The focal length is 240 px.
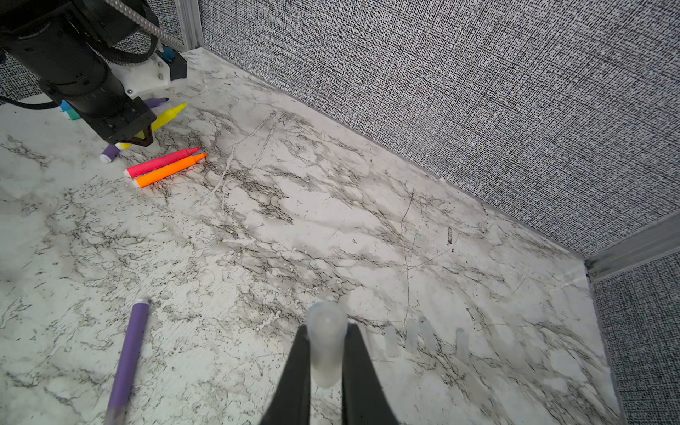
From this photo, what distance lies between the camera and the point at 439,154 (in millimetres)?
587

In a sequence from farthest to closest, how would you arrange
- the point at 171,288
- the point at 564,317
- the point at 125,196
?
the point at 564,317 → the point at 125,196 → the point at 171,288

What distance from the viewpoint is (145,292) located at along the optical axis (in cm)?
30.3

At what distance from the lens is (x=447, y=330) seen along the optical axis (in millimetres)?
364

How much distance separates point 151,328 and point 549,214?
770 millimetres

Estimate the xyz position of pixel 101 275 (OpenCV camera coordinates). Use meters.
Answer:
(-0.294, 0.083, 0.303)

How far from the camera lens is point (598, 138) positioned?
440 millimetres

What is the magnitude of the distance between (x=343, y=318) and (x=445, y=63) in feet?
1.824

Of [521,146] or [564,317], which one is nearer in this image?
[564,317]

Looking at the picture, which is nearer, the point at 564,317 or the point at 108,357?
the point at 108,357

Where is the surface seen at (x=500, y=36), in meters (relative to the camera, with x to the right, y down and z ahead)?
(0.305, -0.285, 0.428)

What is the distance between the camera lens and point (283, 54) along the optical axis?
0.638 m

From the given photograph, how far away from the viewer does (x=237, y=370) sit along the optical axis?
27.7cm

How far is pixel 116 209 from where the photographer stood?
357 mm

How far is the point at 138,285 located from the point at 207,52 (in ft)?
2.114

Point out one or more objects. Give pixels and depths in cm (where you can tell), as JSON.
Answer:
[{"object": "loose caps", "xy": [412, 335], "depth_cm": 34.6}, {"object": "clear cap", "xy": [326, 350]}]

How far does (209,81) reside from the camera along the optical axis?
0.604 metres

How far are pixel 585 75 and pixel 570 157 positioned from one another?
0.144 meters
